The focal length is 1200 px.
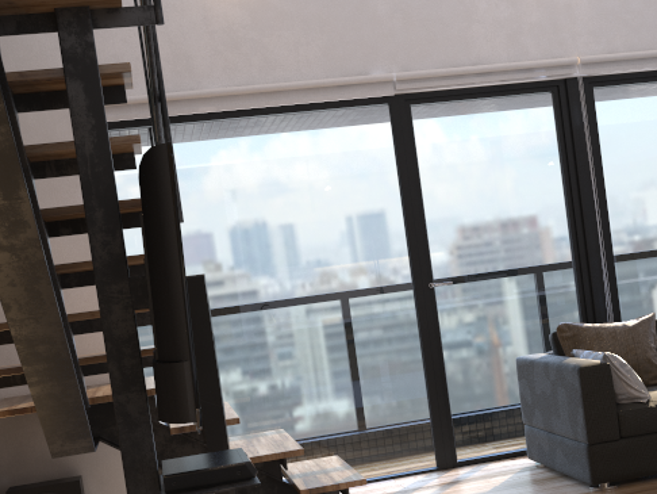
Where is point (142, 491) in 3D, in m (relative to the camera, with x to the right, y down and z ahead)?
(-0.56, 0.74, 3.68)

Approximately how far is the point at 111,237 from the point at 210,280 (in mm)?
2661

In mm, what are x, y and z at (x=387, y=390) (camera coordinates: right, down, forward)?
(316, 775, 6462)

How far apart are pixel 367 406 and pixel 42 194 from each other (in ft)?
6.47

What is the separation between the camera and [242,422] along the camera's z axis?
6343 millimetres

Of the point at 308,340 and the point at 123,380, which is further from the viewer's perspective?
the point at 308,340

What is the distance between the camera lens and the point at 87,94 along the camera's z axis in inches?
146

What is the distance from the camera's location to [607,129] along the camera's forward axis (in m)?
6.73

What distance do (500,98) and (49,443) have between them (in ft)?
10.1

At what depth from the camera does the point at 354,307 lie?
646 centimetres

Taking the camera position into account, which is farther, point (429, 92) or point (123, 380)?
point (429, 92)

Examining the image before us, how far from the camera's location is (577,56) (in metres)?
6.63

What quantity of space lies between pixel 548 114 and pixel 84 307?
2.70 m

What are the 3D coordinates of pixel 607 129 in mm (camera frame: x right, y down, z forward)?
(1577, -670, 6726)

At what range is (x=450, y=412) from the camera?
6.52 metres

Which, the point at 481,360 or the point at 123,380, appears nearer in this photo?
the point at 123,380

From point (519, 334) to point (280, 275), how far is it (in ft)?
4.48

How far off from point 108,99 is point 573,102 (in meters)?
3.35

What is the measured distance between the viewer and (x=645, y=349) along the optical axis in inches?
232

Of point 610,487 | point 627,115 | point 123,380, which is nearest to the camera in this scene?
point 123,380

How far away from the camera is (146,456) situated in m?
3.68

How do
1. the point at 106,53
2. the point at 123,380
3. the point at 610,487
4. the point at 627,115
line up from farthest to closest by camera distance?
the point at 627,115 → the point at 106,53 → the point at 610,487 → the point at 123,380

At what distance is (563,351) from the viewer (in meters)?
6.04
